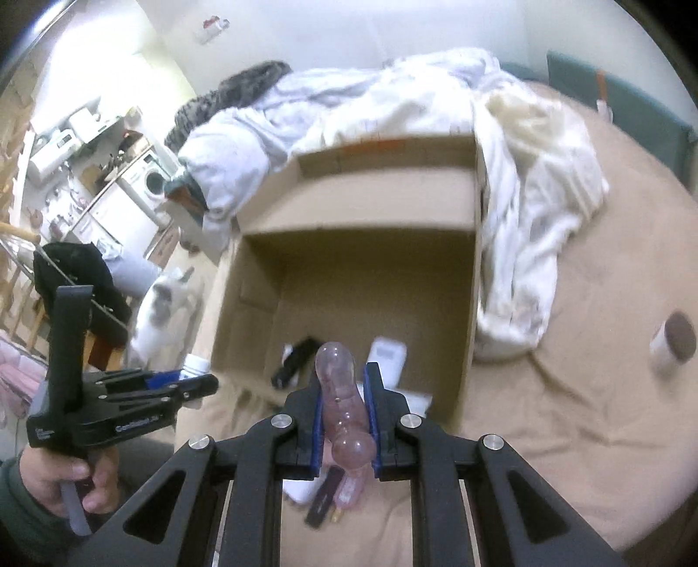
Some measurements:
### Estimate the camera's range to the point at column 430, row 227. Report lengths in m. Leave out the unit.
0.221

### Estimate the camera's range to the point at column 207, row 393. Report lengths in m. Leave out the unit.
0.201

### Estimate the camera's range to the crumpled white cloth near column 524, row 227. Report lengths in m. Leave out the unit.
0.302

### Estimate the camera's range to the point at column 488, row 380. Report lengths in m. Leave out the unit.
0.263

